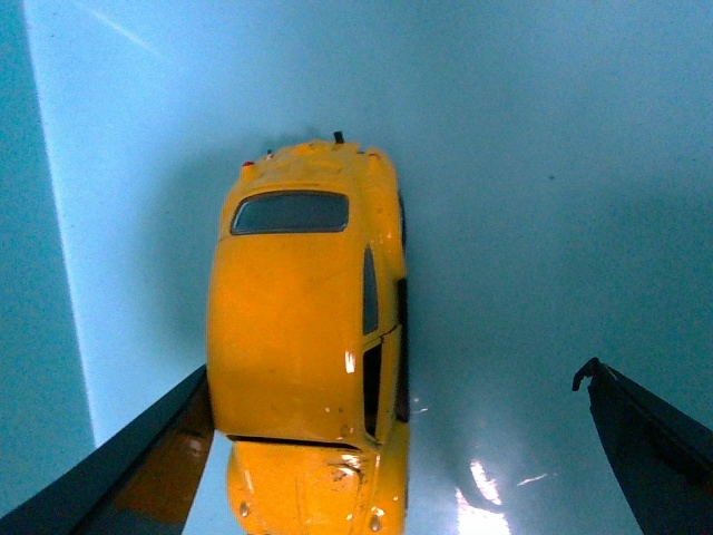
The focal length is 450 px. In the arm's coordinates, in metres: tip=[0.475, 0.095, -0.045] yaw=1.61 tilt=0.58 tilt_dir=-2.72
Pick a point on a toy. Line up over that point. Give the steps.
Toy: at (305, 334)
Going straight down, the gripper lands at: (395, 367)
Offset right in the image ≈ -0.014 m
Offset up in the image ≈ 0.010 m
Image right, in the arm's axes = (cos(yaw), sin(yaw)) = (cos(1.61), sin(1.61)) = (-0.039, 0.999)
Image up, in the arm's axes = (-sin(yaw), cos(yaw)) = (-0.999, -0.039)
Move = offset right × image right + offset up × image up = -0.014 × (-0.039, 0.999) + 0.010 × (-0.999, -0.039) = (-0.009, -0.014) m
New position = tip + move = (0.475, 0.095) + (-0.009, -0.014) = (0.466, 0.081) m
Length of the move = √((-0.009)² + (-0.014)²) = 0.017 m
Lined up before moving (within 0.02 m)? 0.017 < 0.02, so yes
